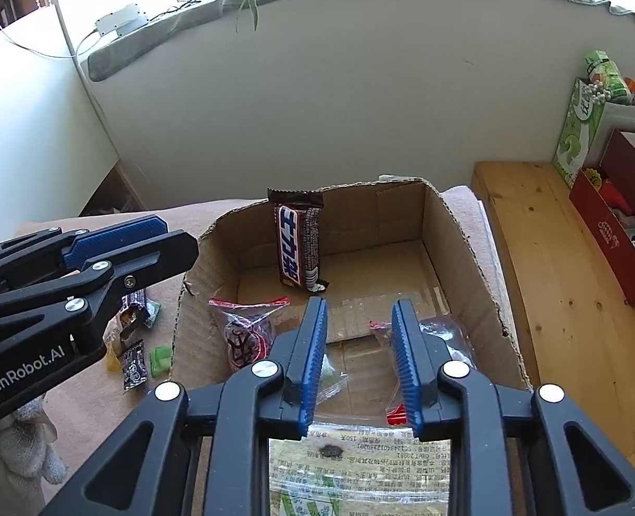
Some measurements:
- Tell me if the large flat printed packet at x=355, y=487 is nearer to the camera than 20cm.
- Yes
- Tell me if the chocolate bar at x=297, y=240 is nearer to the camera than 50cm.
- Yes
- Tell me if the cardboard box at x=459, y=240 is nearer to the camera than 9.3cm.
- No
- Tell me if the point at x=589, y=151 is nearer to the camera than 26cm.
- No
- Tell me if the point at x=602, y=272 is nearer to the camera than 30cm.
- No
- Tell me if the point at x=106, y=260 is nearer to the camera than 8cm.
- No
